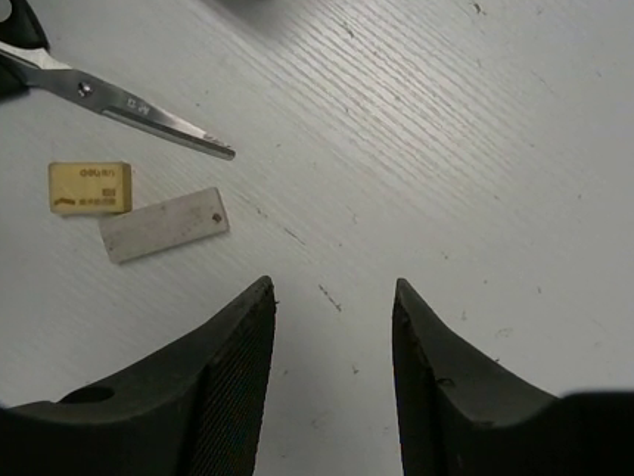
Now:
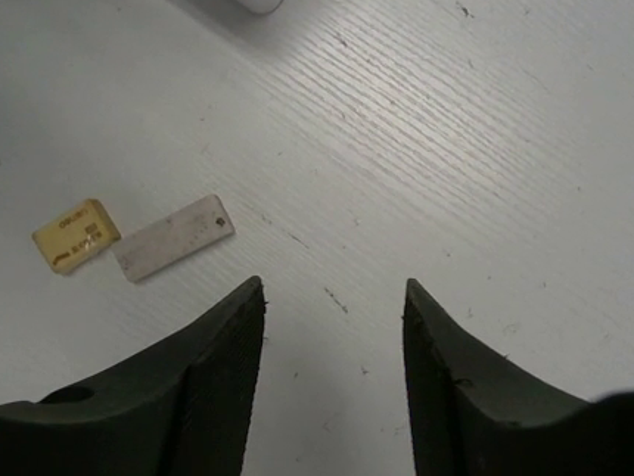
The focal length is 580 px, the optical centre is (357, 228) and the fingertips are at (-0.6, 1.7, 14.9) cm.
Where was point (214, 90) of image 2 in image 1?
[212, 75]
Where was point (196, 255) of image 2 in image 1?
[186, 246]
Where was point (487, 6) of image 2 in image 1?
[499, 4]
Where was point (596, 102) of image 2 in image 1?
[602, 109]
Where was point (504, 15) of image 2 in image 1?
[517, 14]
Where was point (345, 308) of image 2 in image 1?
[339, 307]
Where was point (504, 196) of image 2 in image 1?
[505, 200]
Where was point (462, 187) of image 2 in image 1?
[463, 189]
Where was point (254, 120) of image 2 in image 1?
[253, 108]
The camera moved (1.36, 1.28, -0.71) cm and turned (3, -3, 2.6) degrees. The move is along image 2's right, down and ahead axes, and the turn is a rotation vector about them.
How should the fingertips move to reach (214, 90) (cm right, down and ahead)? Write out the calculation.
Same point in image 1: (212, 75)
Lens distortion: small
With the camera's turn undone = (212, 75) rotated by (-3, 3, -2.6) degrees = (239, 115)
Parallax in x = 239 − 214 = 25 px
Pixels from centre = 239 − 357 = -118 px
Depth = (focal length × move right − pixels from centre × move ahead) ÷ parallax = (580 × 1.36 − (-118) × (-0.71)) ÷ 25 = (788.8 − 83.78) ÷ 25 = 705.02 ÷ 25 = 28.2 cm
Right of the camera = (x − centre x) × depth ÷ focal length = (214 − 357) × 28.2 ÷ 580 = -7.0 cm
Down from the camera = (y − centre y) × depth ÷ focal length = (90 − 228) × 28.2 ÷ 580 = -6.7 cm
Offset = (right, down, depth) − fingertips = (-7.0, -6.7, 28.2) − (-0.6, 1.7, 14.9) = (-6.4, -8.4, 13.3) cm
Is that point where the fingertips would close? no
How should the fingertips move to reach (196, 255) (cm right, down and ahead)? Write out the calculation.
Same point in image 1: (186, 246)
Lens distortion: small
With the camera's turn undone = (186, 246) rotated by (-3, 3, -2.6) degrees = (220, 283)
Parallax in y = 283 − 255 = 28 px
Pixels from centre = 283 − 228 = 55 px
Depth = (focal length × move down − pixels from centre × move ahead) ÷ parallax = (580 × 1.28 − 55 × (-0.71)) ÷ 28 = (742.4 − (-39.05)) ÷ 28 = 781.45 ÷ 28 = 27.9 cm
Right of the camera = (x − centre x) × depth ÷ focal length = (196 − 357) × 27.9 ÷ 580 = -7.7 cm
Down from the camera = (y − centre y) × depth ÷ focal length = (255 − 228) × 27.9 ÷ 580 = 1.3 cm
Offset = (right, down, depth) − fingertips = (-7.7, 1.3, 27.9) − (-0.6, 1.7, 14.9) = (-7.1, -0.4, 13.0) cm
Is that point where the fingertips would close? no
